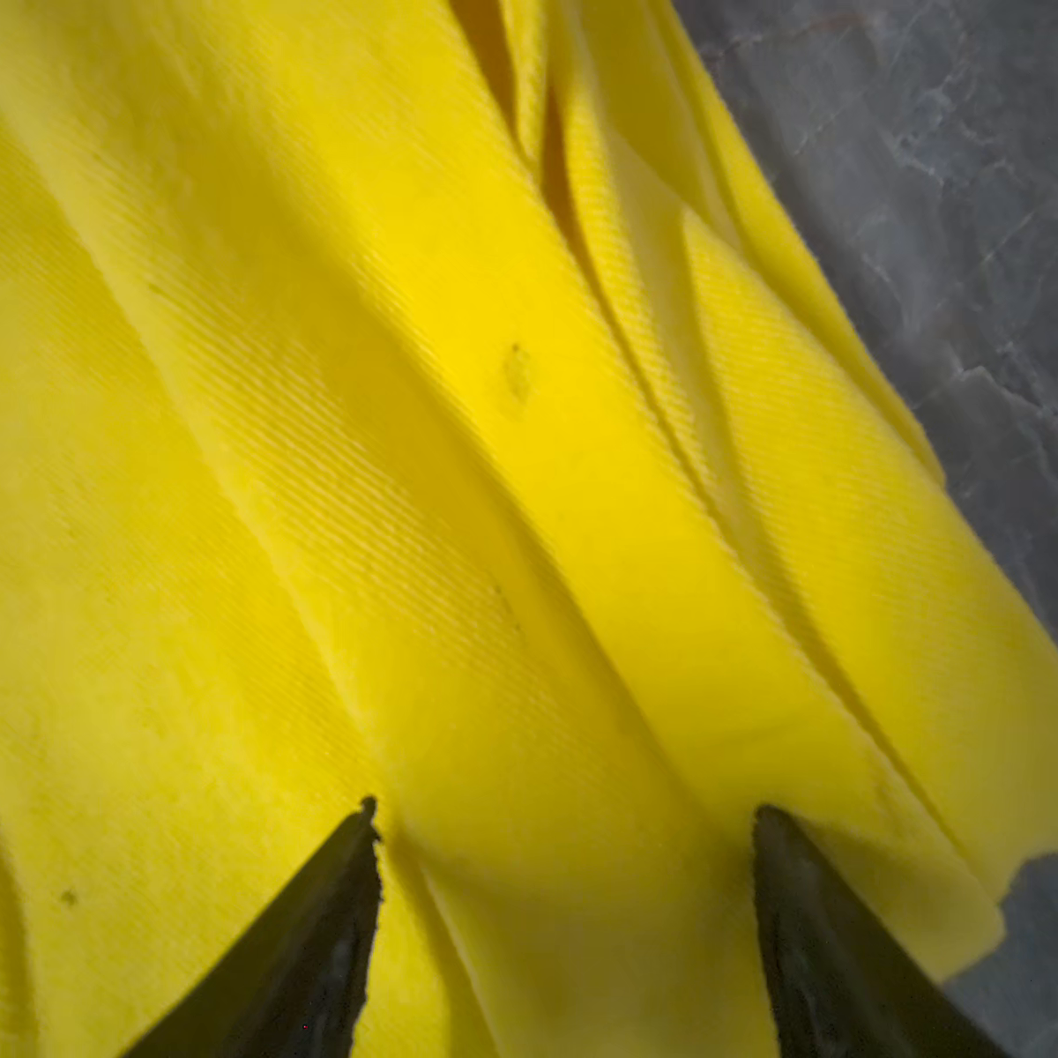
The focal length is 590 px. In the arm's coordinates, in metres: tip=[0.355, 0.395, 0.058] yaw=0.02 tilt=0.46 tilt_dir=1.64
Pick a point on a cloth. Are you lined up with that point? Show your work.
Cloth: pixel (310, 428)
Where the gripper would land: (559, 841)
Gap right in the picture ≈ -0.039 m
Gap up in the picture ≈ 0.064 m
Picture right, in the arm's axes = (cos(yaw), sin(yaw)) = (cos(0.02), sin(0.02)) = (1.000, 0.020)
Picture up, in the arm's axes = (-sin(yaw), cos(yaw)) = (-0.020, 1.000)
Move = gap right × picture right + gap up × picture up = -0.039 × (1.000, 0.020) + 0.064 × (-0.020, 1.000) = (-0.040, 0.063) m
Target = tip + move = (0.355, 0.395) + (-0.040, 0.063) = (0.315, 0.458) m
Distance to move = √((-0.040)² + 0.063²) = 0.075 m
Lined up (within 0.02 m)? 0.075 ≥ 0.02, so no
